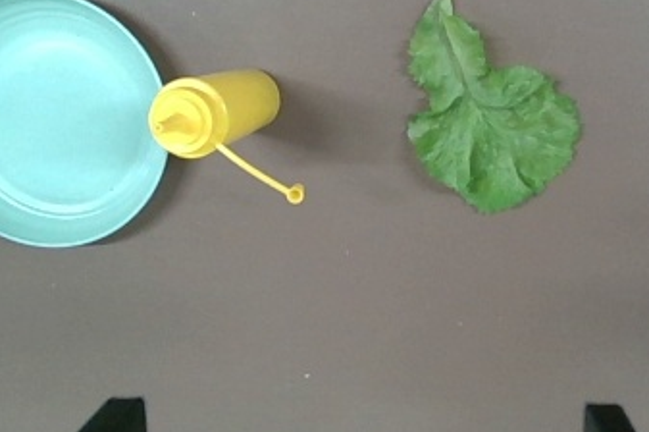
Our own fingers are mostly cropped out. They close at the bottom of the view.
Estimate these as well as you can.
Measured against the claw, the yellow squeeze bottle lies left.
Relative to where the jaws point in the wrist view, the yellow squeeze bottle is 4.8 cm up.
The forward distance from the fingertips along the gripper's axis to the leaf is 40.6 cm.
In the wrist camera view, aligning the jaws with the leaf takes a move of 7.1 cm right and 2.2 cm up.
